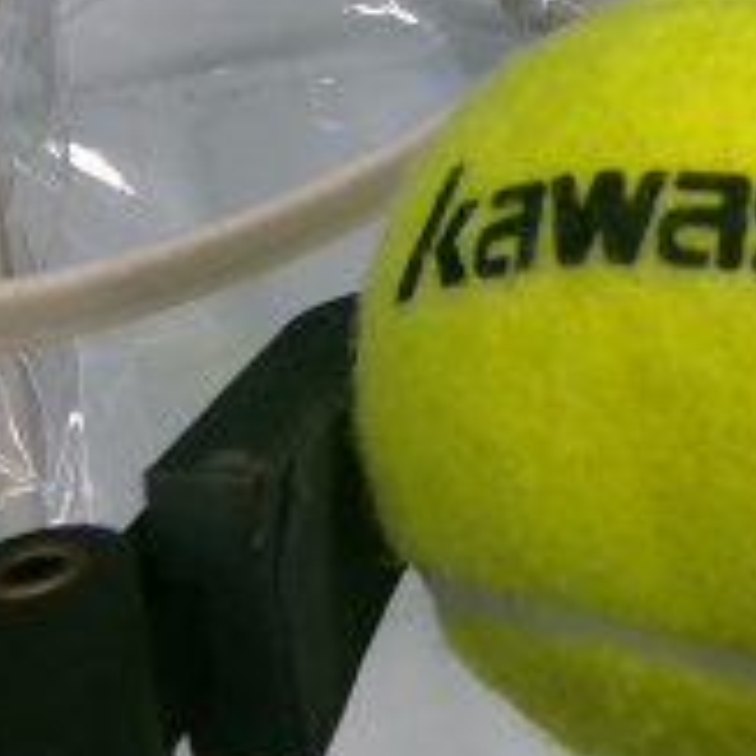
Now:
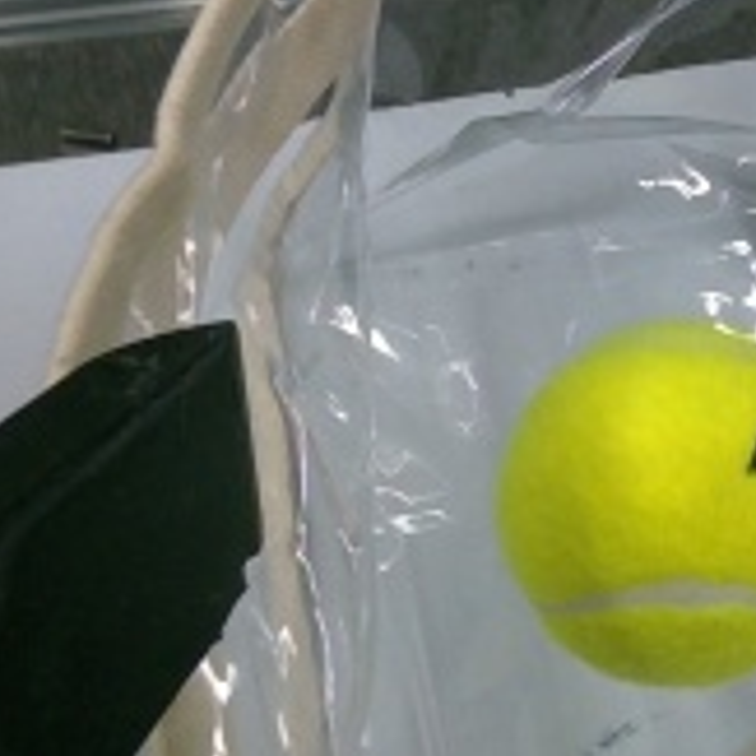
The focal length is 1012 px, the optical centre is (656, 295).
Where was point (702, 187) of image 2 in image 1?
[413, 19]
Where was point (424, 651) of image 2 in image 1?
[149, 442]
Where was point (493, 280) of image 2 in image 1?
[212, 110]
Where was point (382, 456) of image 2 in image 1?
hidden
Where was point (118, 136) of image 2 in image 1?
out of view
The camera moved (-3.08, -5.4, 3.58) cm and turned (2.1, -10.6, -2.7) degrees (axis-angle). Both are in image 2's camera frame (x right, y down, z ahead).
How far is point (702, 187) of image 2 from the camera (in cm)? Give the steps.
Match in image 1: (413, 19)
Lens distortion: small
Without the rotation = (413, 19) rotated by (-2.1, 10.6, 2.7) degrees = (618, 59)
Disparity in y = 59 - 187 = -128 px
Pixels from centre = 59 - 295 = -236 px
Depth = (focal length * move down - pixels from centre * move ahead) / disparity = (1012 * (-5.4) - (-236) * 3.58) / (-128) = (-5464.8 - (-844.88)) / (-128) = -4619.92 / (-128) = 36.1 cm
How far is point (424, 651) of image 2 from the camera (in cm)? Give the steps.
Match in image 1: (149, 442)
Lens distortion: small
Without the rotation = (149, 442) rotated by (-2.1, 10.6, 2.7) degrees = (357, 450)
Disparity in y = 450 - 651 = -201 px
Pixels from centre = 450 - 295 = 155 px
Depth = (focal length * move down - pixels from centre * move ahead) / disparity = (1012 * (-5.4) - 155 * 3.58) / (-201) = (-5464.8 - 554.9) / (-201) = -6019.7 / (-201) = 29.9 cm
